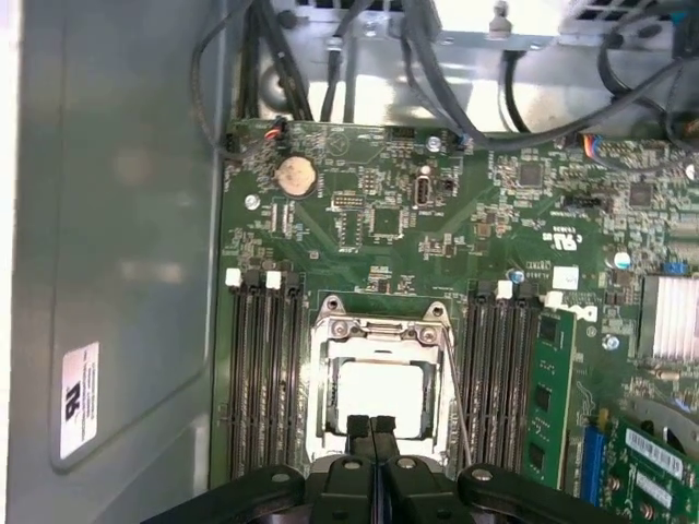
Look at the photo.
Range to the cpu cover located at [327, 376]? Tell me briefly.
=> Approximately 0.228m.
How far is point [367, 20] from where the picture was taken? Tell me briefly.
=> Somewhere near 0.237m.
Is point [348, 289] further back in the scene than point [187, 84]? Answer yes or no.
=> Yes.
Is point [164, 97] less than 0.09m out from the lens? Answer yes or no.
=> No.
